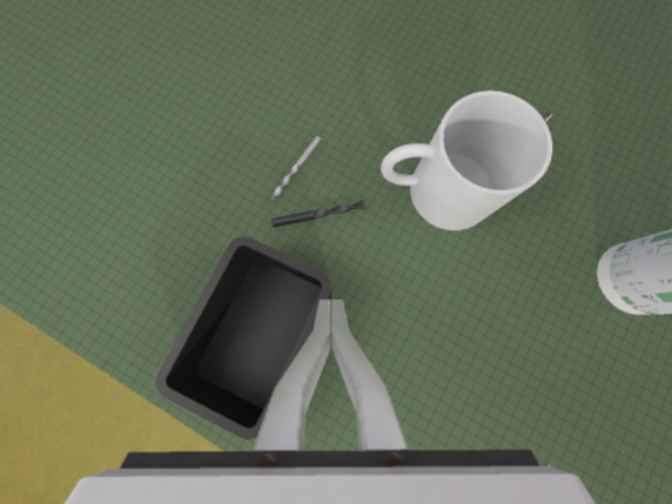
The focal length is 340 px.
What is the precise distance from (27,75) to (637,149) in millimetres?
657

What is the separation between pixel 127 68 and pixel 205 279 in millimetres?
253

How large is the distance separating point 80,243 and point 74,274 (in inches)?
1.19

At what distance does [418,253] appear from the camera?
1.092ft

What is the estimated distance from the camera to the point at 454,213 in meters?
0.296

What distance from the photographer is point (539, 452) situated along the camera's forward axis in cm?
29.6

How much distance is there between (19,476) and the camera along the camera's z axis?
1.029m

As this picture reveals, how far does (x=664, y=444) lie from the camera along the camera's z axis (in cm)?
29.8

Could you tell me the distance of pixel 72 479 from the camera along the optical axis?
3.376ft

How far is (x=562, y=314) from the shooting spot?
12.67 inches

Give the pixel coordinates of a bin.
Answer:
(242, 336)

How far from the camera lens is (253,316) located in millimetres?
315

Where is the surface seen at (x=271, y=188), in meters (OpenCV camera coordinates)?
(-0.065, -0.064, 0.345)

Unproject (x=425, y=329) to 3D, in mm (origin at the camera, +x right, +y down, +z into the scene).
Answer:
(84, 73, 317)

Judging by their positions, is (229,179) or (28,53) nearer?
(229,179)

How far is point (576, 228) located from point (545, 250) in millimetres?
40

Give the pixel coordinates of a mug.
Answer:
(482, 153)

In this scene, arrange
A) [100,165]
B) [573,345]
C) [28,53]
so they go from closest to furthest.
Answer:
1. [573,345]
2. [100,165]
3. [28,53]

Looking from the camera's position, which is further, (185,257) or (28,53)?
(28,53)
